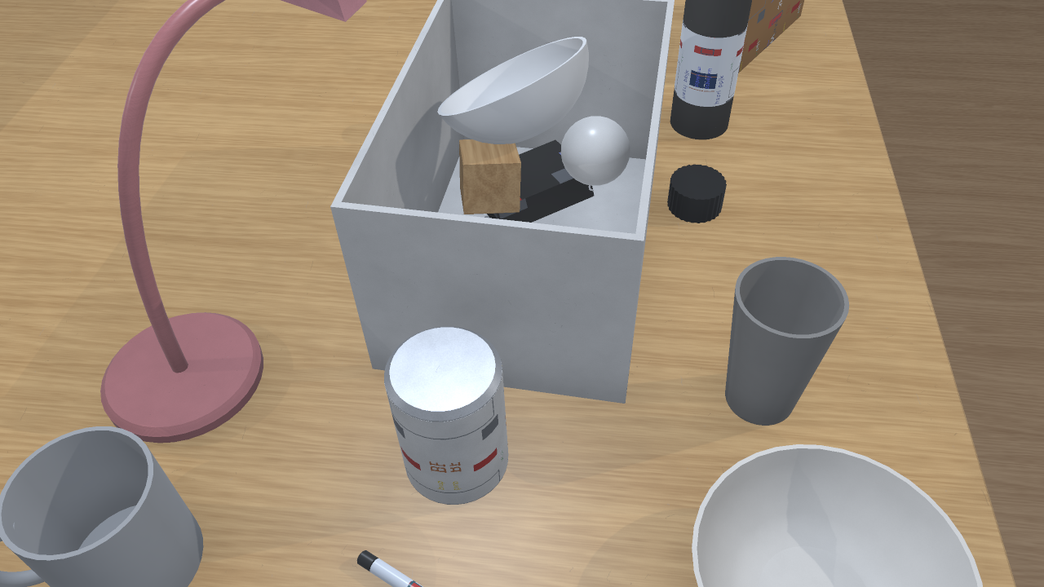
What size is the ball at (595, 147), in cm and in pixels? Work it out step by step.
True size ~ 5.5 cm
Edge pixels: (595, 116), (595, 185)
Apparent size = 185 - 116 = 69 px
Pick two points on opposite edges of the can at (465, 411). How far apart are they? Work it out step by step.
True size ~ 7.0 cm
Edge pixels: (396, 428), (504, 402)
Apparent size = sqrt((504 - 396)**2 + (428 - 402)**2) = 111 px
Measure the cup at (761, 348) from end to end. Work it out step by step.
True size ~ 12.1 cm
Edge pixels: (729, 405), (812, 263)
Apparent size = sqrt((812 - 729)**2 + (405 - 263)**2) = 164 px
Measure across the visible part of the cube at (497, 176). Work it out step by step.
True size ~ 4.7 cm
Edge pixels: (460, 176), (519, 176)
Apparent size = 519 - 460 = 59 px
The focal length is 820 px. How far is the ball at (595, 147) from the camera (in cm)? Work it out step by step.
Distance from the camera = focal length * true size / apparent size = 820 * 5.5 / 69 = 65.4 cm
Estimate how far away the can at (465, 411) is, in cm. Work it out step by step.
Distance from the camera = focal length * true size / apparent size = 820 * 7.0 / 111 = 51.7 cm
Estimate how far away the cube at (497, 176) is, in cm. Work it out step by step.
Distance from the camera = focal length * true size / apparent size = 820 * 4.7 / 59 = 65.3 cm
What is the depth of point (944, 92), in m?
2.394
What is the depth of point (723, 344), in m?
0.660
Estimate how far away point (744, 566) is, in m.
0.528
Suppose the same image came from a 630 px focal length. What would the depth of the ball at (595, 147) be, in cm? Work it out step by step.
Distance from the camera = focal length * true size / apparent size = 630 * 5.5 / 69 = 50.2 cm
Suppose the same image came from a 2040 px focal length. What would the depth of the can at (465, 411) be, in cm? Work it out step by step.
Distance from the camera = focal length * true size / apparent size = 2040 * 7.0 / 111 = 128.6 cm
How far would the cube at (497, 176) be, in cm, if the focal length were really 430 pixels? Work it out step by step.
Distance from the camera = focal length * true size / apparent size = 430 * 4.7 / 59 = 34.3 cm
